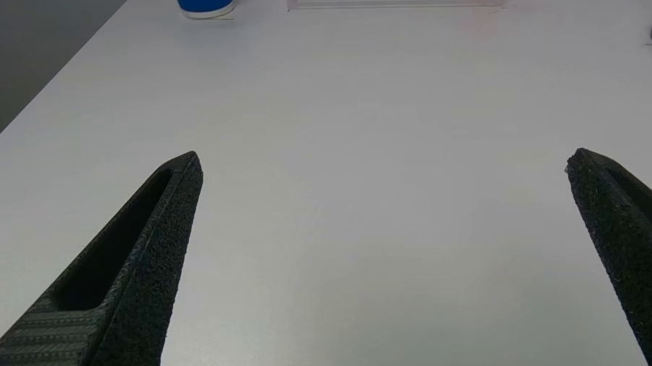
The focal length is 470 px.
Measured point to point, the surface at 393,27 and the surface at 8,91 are 0.746 m apart.
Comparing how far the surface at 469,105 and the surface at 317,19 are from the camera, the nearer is the surface at 469,105.
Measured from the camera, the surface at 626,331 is 0.222 m away.
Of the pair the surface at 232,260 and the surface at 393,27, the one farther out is the surface at 393,27.
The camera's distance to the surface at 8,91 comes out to 0.861 m.
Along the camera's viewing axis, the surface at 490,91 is 0.385 m out.
